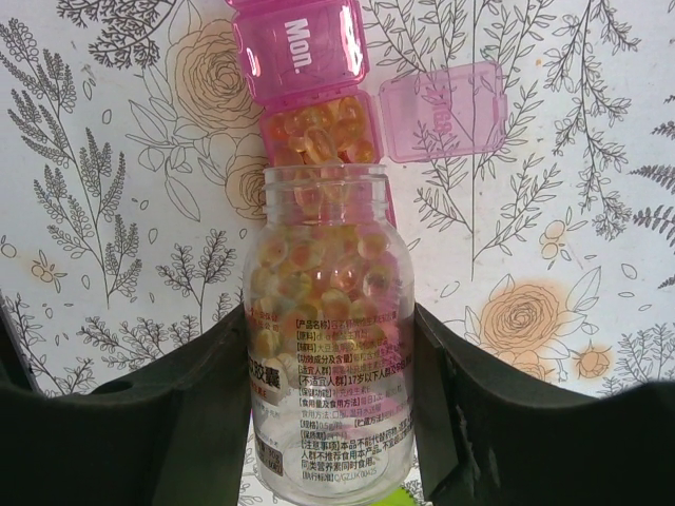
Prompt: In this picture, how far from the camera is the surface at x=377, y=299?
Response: It's about 10.8 centimeters away.

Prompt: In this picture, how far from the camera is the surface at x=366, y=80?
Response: It's about 15.5 centimeters away.

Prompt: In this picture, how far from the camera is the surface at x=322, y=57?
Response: It's about 12.9 centimeters away.

